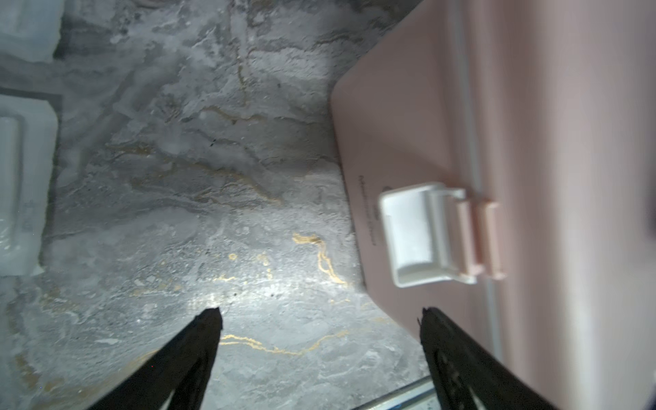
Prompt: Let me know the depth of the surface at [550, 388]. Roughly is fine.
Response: Approx. 9 cm.

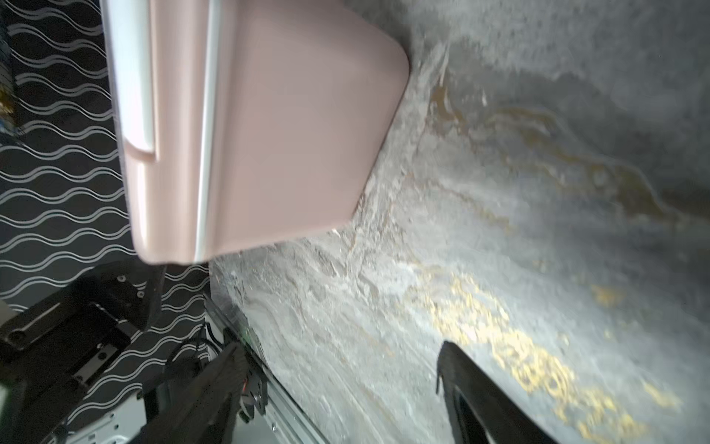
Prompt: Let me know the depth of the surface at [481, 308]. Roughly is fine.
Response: Approx. 15 cm.

